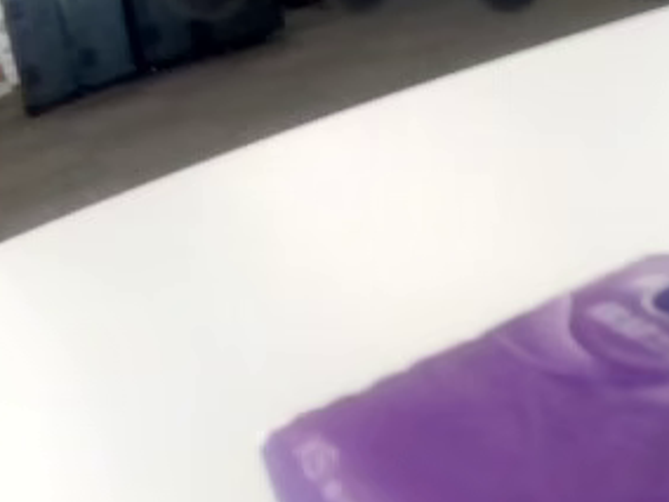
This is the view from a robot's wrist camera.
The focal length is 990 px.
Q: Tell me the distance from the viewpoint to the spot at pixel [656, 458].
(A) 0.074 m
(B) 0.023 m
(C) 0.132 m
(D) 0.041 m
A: (C) 0.132 m
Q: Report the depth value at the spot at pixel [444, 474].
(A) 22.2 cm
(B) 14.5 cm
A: (B) 14.5 cm
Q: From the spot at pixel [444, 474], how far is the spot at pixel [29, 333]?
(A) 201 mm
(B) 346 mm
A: (B) 346 mm
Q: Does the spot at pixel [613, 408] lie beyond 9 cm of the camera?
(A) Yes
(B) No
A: (A) Yes
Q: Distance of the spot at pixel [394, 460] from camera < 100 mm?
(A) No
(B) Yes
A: (A) No
